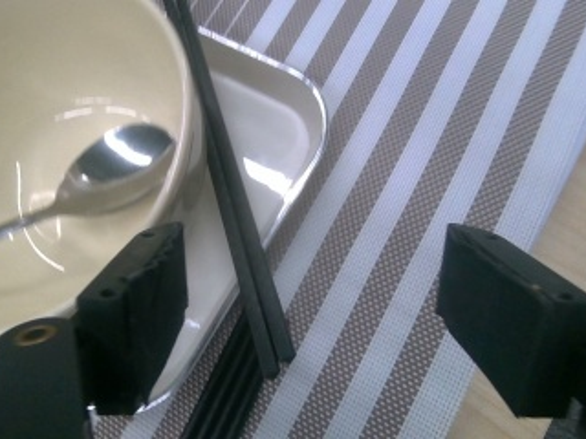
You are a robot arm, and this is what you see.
Operator: From the spot at pixel [387, 357], how far is the spot at pixel [169, 231]? Measure in millimeters. No need to be exact. Write numbers in words.
Robot: One hundred five millimetres
Operator: From the spot at pixel [248, 346], how far is the spot at pixel [206, 39]? Measure in millimeters. No need to be exact. Write numbers in words.
Robot: One hundred thirty-six millimetres
Operator: From the spot at pixel [11, 295], how far is the spot at pixel [121, 273]? Measure in millimeters. No need to be exact. Write numbers in words.
Robot: Ninety-nine millimetres
Operator: Between the spot at pixel [332, 171] and the spot at pixel [169, 231], what's closest to the camera?
Robot: The spot at pixel [169, 231]
Operator: How far back from the lens is the spot at pixel [206, 39]? Measure in millimeters. No need to be exact. Write numbers in words.
Robot: One hundred seventy-nine millimetres
Operator: Looking at this photo, what's the depth of the spot at pixel [387, 357]? Measure in millimeters. No need to be exact. Write numbers in words.
Robot: One hundred fifty-three millimetres
